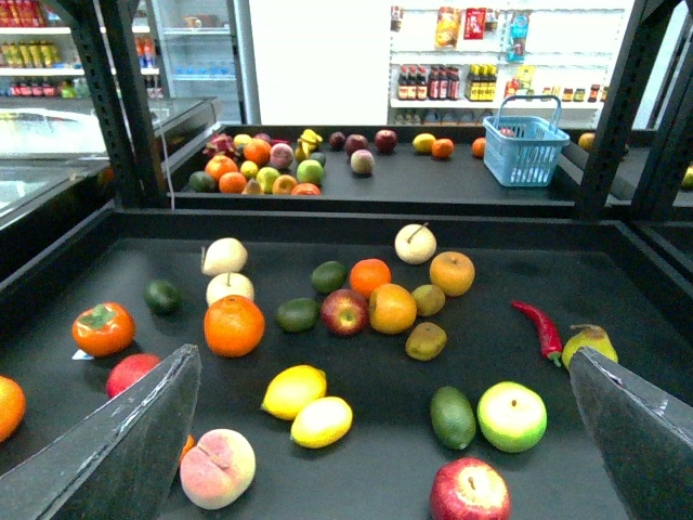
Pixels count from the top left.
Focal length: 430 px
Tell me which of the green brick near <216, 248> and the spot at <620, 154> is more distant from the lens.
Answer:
I don't see a green brick.
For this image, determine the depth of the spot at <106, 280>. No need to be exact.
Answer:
About 35 in.
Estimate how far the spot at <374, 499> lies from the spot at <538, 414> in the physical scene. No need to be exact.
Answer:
About 9 in.
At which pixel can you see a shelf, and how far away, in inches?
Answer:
<498, 287>, 34 in
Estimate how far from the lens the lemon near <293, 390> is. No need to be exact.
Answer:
About 23 in.
